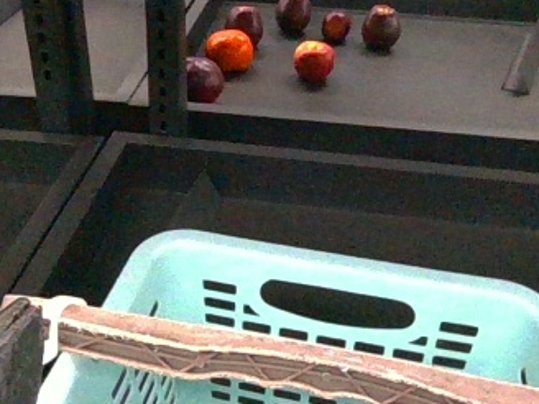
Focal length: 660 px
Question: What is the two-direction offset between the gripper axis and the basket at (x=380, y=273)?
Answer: Right 8.0cm, down 20.1cm

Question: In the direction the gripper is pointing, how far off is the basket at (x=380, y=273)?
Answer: 26.8cm

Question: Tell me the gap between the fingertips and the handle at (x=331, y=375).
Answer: 16.9cm

